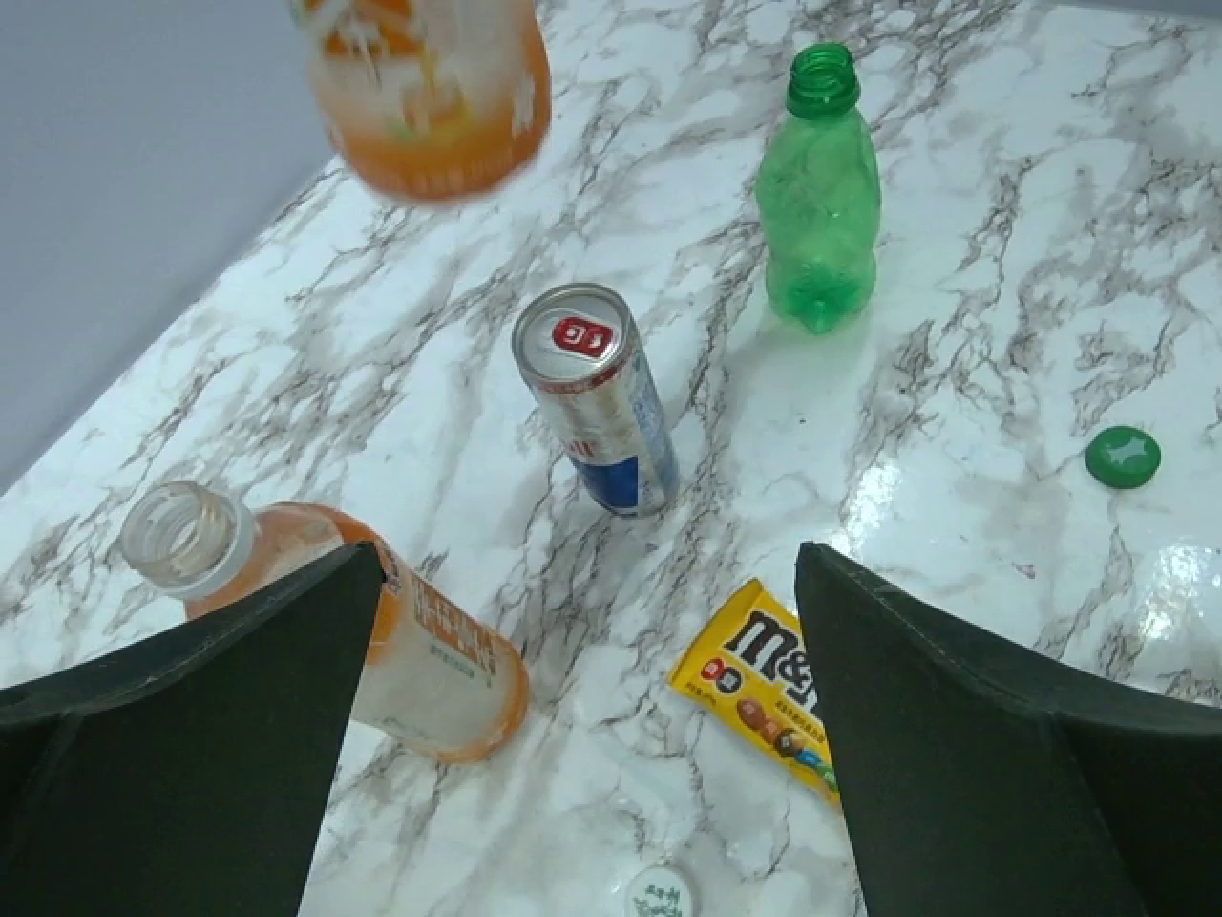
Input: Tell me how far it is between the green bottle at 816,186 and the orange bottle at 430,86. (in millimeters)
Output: About 227 millimeters.
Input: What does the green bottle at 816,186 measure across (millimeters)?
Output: About 57 millimeters.
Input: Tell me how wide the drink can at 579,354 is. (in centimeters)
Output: About 4.8 centimeters.
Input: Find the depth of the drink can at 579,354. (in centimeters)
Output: About 30.4 centimeters.
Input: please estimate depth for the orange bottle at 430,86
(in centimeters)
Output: About 17.5 centimeters.
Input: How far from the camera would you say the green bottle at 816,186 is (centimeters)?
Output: About 35.0 centimeters.
